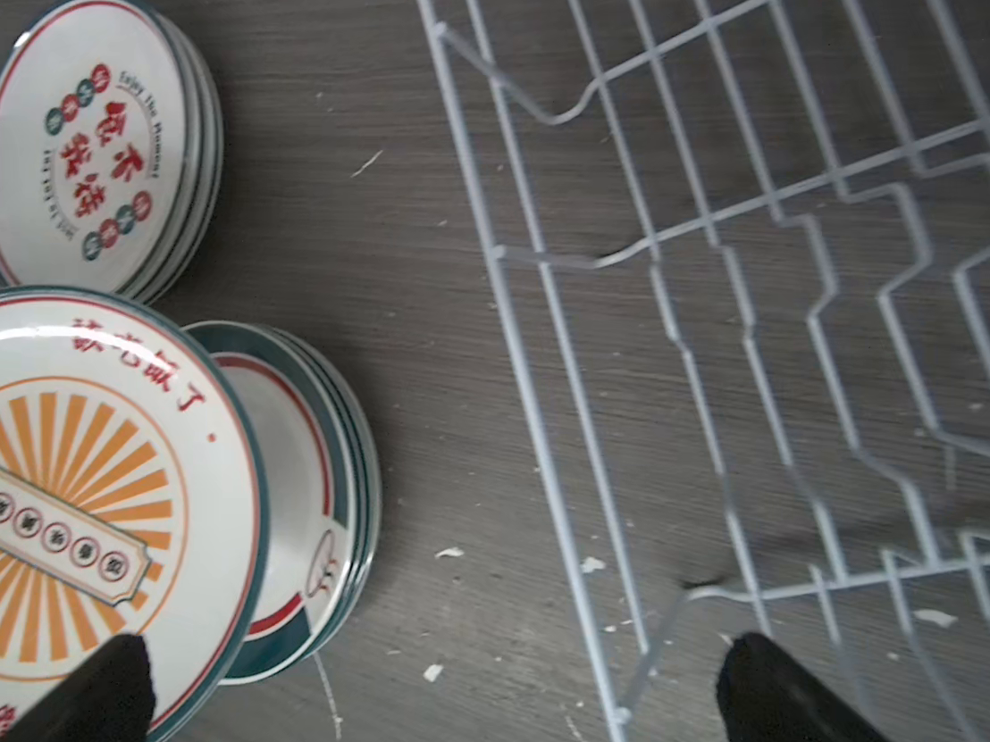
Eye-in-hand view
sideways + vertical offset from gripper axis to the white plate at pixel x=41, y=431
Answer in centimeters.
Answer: Left 17.3 centimeters; down 6.5 centimeters.
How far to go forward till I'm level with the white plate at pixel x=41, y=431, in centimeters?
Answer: ~14.4 centimeters.
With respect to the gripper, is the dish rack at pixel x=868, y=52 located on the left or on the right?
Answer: Right.
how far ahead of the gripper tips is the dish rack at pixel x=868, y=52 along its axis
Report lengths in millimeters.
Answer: ~218 millimeters.
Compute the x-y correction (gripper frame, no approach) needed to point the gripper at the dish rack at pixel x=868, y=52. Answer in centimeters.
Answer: Right 18.0 centimeters; up 6.9 centimeters.
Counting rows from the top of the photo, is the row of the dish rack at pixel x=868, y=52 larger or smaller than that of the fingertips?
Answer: Smaller.
